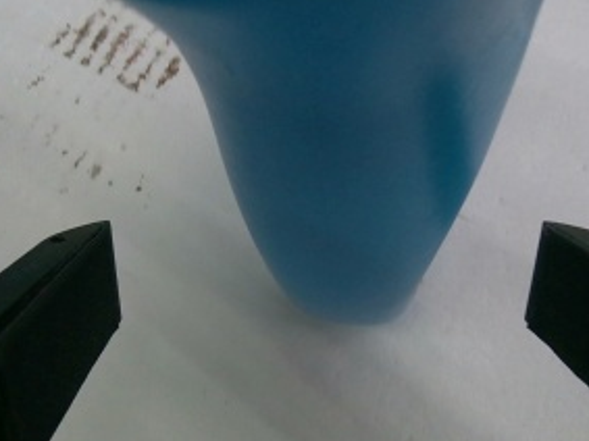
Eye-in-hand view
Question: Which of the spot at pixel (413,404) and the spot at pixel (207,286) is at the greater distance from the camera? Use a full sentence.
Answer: When the spot at pixel (413,404) and the spot at pixel (207,286) are compared by camera distance, the farther is the spot at pixel (207,286).

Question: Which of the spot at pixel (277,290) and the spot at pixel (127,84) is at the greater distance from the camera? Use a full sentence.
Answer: When the spot at pixel (277,290) and the spot at pixel (127,84) are compared by camera distance, the farther is the spot at pixel (127,84).

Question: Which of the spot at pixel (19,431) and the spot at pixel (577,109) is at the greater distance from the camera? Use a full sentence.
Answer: When the spot at pixel (19,431) and the spot at pixel (577,109) are compared by camera distance, the farther is the spot at pixel (577,109).

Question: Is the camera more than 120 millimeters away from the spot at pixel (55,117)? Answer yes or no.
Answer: Yes

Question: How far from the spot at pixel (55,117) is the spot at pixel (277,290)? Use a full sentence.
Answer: A straight line from the spot at pixel (277,290) to the spot at pixel (55,117) would be 131 millimeters long.

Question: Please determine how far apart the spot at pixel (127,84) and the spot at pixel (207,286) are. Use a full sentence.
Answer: Taking depth into account, the spot at pixel (127,84) and the spot at pixel (207,286) are 102 millimeters apart.

